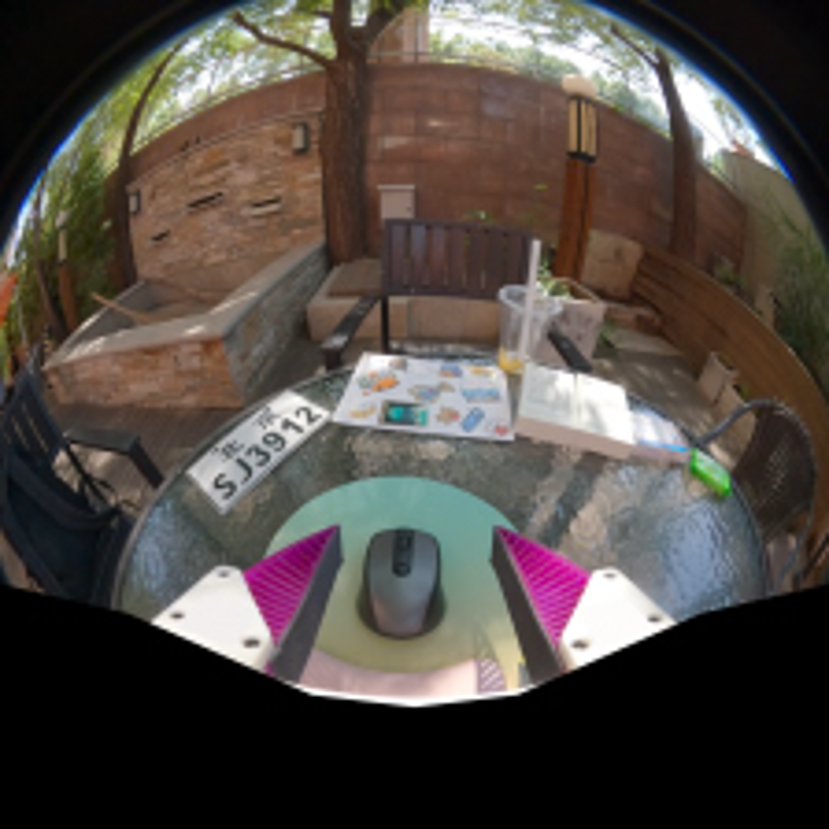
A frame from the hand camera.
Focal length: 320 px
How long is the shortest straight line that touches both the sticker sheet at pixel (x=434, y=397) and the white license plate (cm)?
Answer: 0.9 cm
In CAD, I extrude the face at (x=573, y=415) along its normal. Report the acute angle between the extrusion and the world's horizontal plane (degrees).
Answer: 89 deg
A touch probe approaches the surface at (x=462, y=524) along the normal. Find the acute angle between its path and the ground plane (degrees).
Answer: 89 deg
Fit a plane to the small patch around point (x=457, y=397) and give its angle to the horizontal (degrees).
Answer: 1 deg
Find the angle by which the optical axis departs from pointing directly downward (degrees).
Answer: 49 deg
